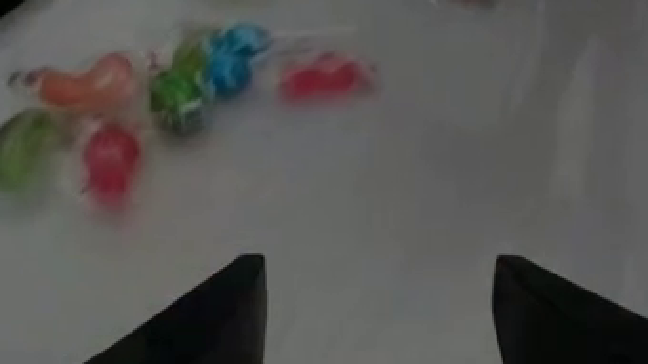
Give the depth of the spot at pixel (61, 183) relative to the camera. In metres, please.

0.285 m

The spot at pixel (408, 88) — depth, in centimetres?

35.0 cm

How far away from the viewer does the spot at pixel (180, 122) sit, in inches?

12.0 in

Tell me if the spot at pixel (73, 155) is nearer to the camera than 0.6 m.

yes

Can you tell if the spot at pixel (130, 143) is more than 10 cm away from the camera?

yes

